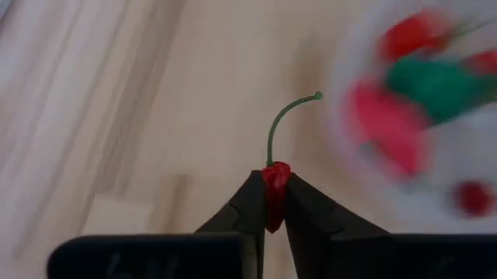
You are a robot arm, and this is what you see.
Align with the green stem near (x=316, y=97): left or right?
Easy: right.

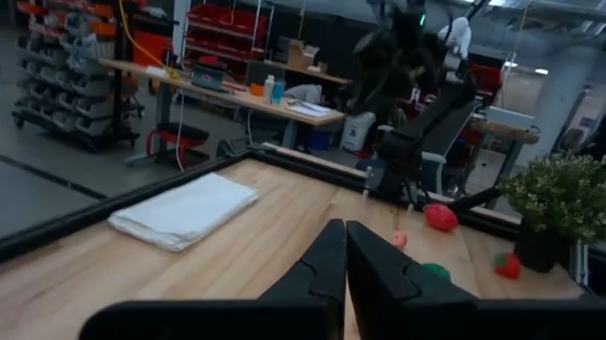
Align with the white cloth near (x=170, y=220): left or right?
Easy: left.

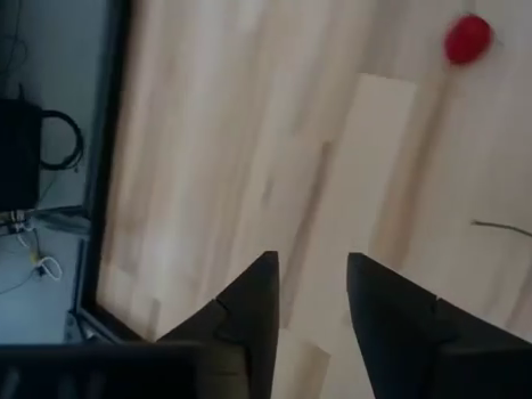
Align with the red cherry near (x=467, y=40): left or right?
Easy: right.

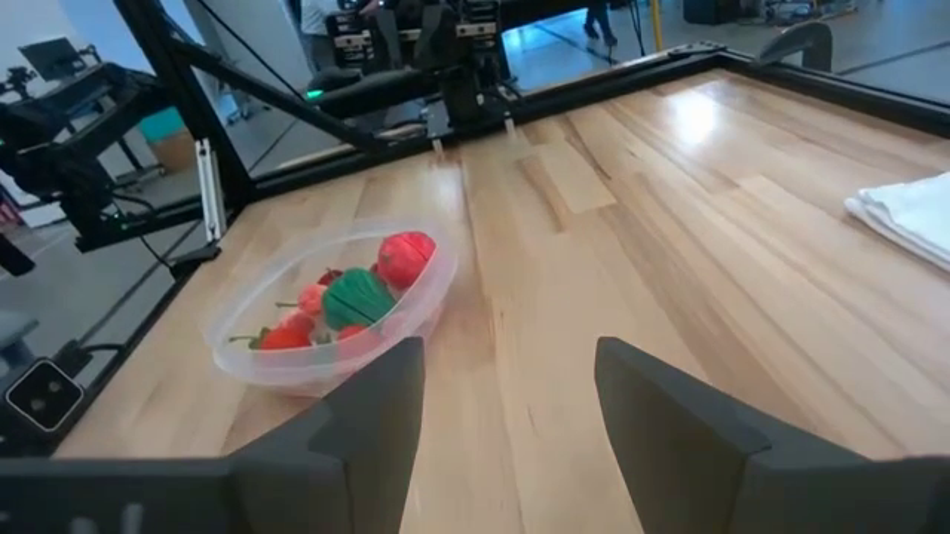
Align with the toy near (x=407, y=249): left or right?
Easy: left.

